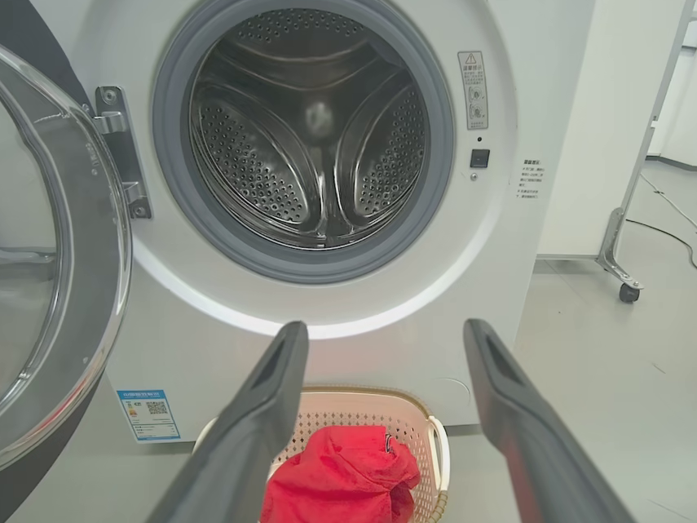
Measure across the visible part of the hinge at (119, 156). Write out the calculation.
Actual size ~ 13.5 cm
Opposite edges: (103, 87), (134, 217)
Size in pixels = sqrt((134 - 103)**2 + (217 - 87)**2) = 134 px
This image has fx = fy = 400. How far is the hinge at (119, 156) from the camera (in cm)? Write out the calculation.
Depth = focal length * actual size / size in pixels = 400 * 13.5 / 134 = 40.3 cm
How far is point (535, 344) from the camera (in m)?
0.98
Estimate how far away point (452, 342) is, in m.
0.57
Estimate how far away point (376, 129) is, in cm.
73.6
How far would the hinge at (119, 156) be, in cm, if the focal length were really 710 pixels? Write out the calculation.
Depth = focal length * actual size / size in pixels = 710 * 13.5 / 134 = 71.5 cm
